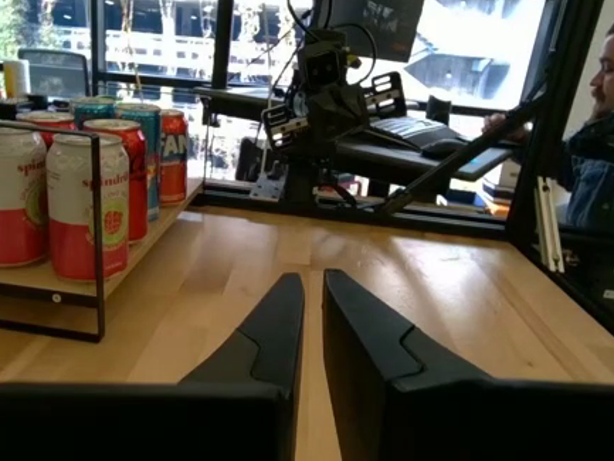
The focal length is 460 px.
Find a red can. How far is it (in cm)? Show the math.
Location: (175, 128)
Endpoints: (174, 109), (174, 203)
Size in the image = 203 - 109 = 94 px
True size ≈ 12.1 cm
Distance from the camera = focal length * true size / size in the image = 460 * 12.1 / 94 = 59.2 cm
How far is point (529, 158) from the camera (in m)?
0.709
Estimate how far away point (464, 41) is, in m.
3.343
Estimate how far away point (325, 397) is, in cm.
35.6
